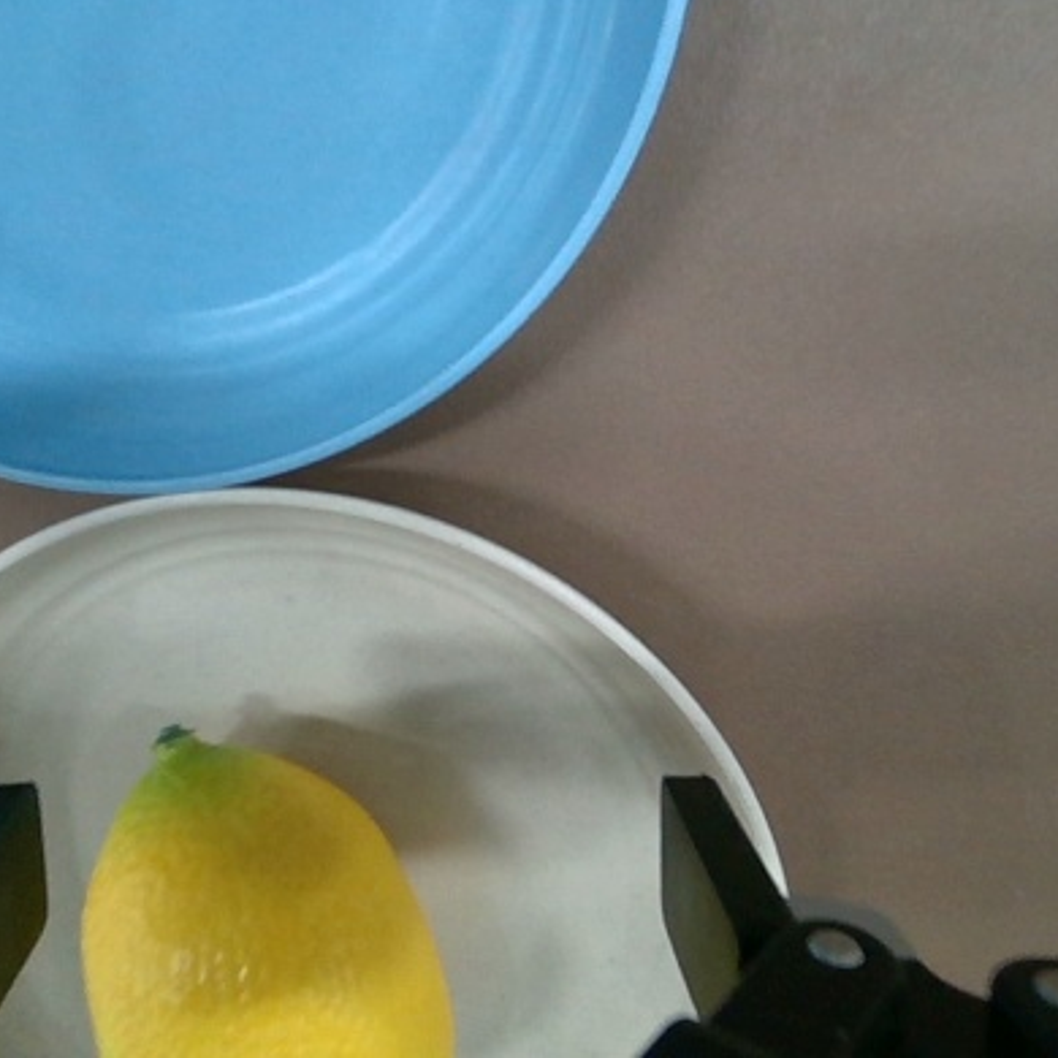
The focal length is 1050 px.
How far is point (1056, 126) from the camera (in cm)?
18.0
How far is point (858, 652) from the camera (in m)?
0.204
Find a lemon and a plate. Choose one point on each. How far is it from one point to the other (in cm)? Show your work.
Lemon: pixel (269, 910), depth ≈ 17.0 cm
Plate: pixel (486, 636), depth ≈ 19.7 cm
Gap across the image ≈ 5.4 cm
Depth gap = 19.7 − 17.0 = 2.7 cm
Distance = √(gap across the image² + depth gap²) = √(5.4² + 2.7²) = 6.0 cm
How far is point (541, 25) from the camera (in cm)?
17.2
